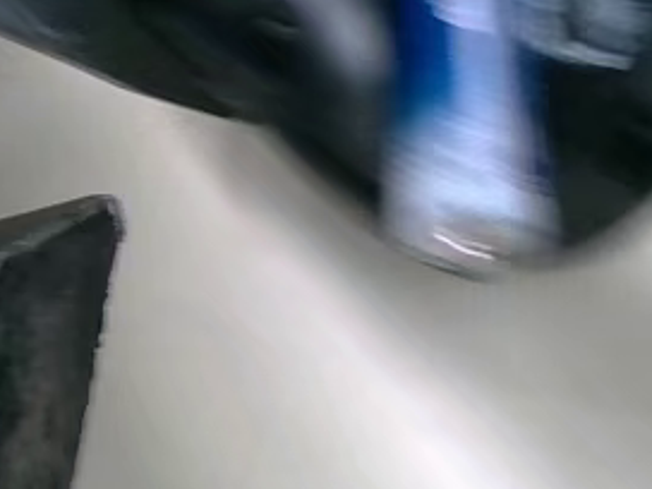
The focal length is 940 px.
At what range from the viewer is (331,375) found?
0.14m

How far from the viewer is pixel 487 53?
0.366 ft

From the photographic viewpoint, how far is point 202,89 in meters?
0.12

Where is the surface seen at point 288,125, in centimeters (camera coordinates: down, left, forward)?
(-1.5, 0.5, 12.0)

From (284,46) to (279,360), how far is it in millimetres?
49

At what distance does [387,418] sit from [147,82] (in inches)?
2.30

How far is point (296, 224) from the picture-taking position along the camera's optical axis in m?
0.14

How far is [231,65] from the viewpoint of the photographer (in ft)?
0.38

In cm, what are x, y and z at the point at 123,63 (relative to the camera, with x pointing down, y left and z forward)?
(-2.2, 2.5, 11.6)

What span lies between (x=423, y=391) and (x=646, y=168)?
4.6 centimetres

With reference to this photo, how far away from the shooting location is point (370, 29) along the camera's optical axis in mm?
113

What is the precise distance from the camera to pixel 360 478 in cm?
13.8

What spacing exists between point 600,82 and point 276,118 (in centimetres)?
4.1

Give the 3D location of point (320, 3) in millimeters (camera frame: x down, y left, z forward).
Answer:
(-29, 1, 113)

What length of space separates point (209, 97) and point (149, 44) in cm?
1.1

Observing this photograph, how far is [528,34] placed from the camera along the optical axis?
0.11 meters

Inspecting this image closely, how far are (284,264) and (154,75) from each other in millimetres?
37

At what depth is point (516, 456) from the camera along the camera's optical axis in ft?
0.44
